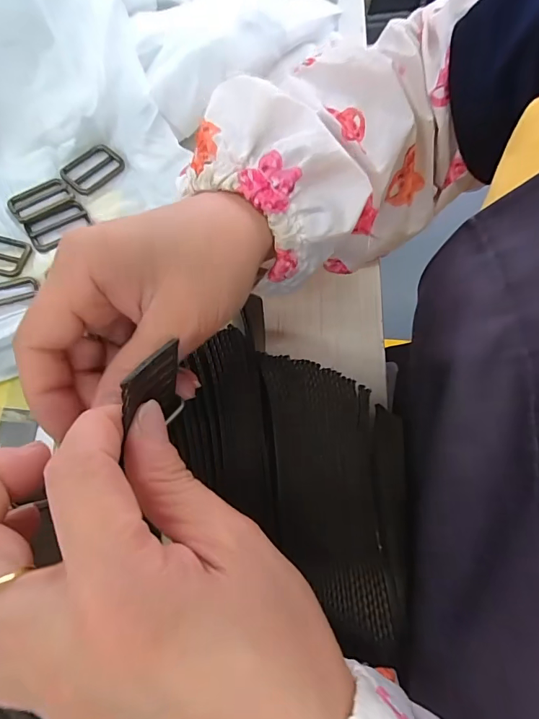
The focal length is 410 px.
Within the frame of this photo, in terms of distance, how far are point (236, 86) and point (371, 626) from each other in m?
0.25

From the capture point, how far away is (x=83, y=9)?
11.65 inches

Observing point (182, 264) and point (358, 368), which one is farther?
point (358, 368)

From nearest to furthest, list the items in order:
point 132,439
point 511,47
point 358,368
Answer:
point 132,439
point 511,47
point 358,368

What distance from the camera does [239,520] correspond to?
0.388ft

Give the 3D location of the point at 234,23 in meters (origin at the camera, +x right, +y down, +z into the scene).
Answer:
(-0.028, -0.240, 0.318)

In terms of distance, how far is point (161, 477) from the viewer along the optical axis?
0.12m

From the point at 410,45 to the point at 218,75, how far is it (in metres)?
0.13

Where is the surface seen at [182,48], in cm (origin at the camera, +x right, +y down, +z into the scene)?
(-6.1, -21.0, 29.7)

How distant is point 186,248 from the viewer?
0.486 ft

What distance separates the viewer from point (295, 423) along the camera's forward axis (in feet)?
0.74

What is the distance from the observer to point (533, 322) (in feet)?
0.49

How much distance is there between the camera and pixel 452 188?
0.27 meters

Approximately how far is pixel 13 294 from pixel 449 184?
0.928 feet

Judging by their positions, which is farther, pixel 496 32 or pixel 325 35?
pixel 325 35

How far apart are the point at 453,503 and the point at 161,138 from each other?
29.7cm

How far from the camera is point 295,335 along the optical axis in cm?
28.2

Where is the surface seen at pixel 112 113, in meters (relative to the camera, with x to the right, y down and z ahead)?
(-0.115, -0.173, 0.303)

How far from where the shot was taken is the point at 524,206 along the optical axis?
164mm

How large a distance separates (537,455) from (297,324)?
17.8 cm

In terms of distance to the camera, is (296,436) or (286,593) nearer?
(286,593)

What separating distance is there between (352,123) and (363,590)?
0.764 ft

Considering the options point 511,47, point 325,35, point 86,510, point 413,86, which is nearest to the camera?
point 86,510
